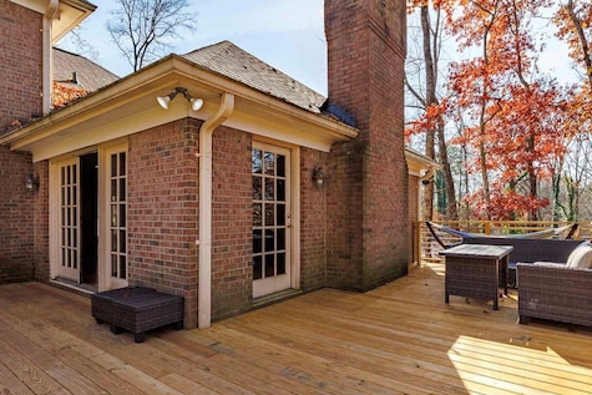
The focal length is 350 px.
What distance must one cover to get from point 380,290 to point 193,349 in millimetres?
2933

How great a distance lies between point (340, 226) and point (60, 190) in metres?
4.56

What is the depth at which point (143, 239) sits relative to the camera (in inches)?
156

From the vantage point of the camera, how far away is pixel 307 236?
5014 mm

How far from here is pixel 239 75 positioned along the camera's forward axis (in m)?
5.00

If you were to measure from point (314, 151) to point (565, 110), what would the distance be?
305 inches

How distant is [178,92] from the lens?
10.7 feet

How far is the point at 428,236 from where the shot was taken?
26.1 ft

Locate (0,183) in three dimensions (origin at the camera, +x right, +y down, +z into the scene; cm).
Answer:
(-471, -22, 585)

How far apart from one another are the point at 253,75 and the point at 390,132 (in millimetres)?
2407

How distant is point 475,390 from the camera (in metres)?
2.24

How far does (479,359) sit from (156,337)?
281cm

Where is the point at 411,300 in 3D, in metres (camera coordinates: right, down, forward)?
(1.52, 1.34, 4.49)

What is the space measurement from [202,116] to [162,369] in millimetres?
2268

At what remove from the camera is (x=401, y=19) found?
6.13 m

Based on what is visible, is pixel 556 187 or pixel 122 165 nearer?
pixel 122 165

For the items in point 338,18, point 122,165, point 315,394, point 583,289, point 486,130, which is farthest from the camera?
point 486,130

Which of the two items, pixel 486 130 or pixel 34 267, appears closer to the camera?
pixel 34 267

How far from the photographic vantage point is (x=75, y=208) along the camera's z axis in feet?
18.0

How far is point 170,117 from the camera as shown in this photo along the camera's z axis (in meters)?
3.62

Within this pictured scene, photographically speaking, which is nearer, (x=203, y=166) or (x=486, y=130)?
(x=203, y=166)

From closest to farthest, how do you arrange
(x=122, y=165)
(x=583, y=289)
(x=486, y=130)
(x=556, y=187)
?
(x=583, y=289) → (x=122, y=165) → (x=486, y=130) → (x=556, y=187)

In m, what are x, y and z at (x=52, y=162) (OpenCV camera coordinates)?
(-3.94, -0.57, 5.90)
